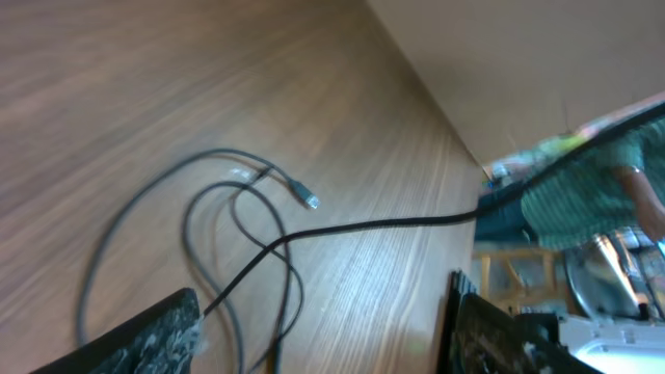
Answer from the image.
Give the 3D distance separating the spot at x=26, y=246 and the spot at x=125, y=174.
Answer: about 85 mm
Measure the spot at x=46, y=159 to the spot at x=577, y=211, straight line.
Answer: about 1289 mm
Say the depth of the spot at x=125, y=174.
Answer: about 288 mm
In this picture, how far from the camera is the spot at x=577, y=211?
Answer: about 1066 mm
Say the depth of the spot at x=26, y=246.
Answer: about 230 mm
